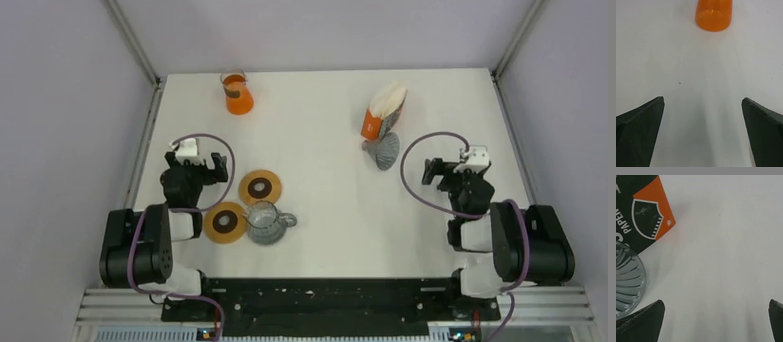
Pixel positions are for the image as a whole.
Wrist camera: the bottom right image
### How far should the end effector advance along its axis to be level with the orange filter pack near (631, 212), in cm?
14.8

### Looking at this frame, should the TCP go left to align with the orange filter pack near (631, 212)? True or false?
true

